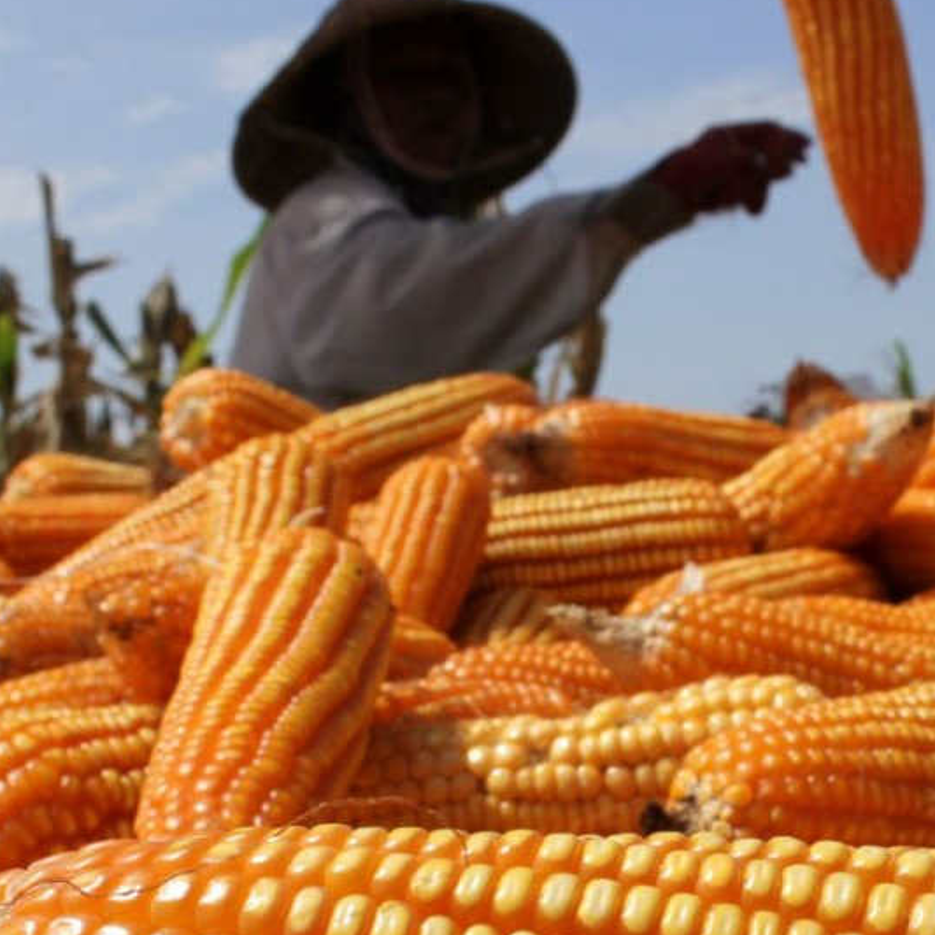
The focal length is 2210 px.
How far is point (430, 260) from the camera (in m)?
2.967
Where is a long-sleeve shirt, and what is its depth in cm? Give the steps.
Position in the image: (430, 281)
Edges: (239, 325), (683, 220)
Size in pixels = √((683 − 239)² + (325 − 220)²) = 456 px
Actual size ≈ 62.0 cm
Depth = focal length × actual size ÷ size in pixels = 2210 × 62.0 ÷ 456 = 300.5 cm
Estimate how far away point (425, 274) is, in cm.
296.5
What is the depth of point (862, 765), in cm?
150.3
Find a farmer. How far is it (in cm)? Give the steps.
Position in the image: (427, 192)
Edges: (264, 235), (797, 135)
Size in pixels = √((797 − 264)² + (235 − 135)²) = 542 px
Actual size ≈ 75.0 cm
Depth = focal length × actual size ÷ size in pixels = 2210 × 75.0 ÷ 542 = 305.8 cm
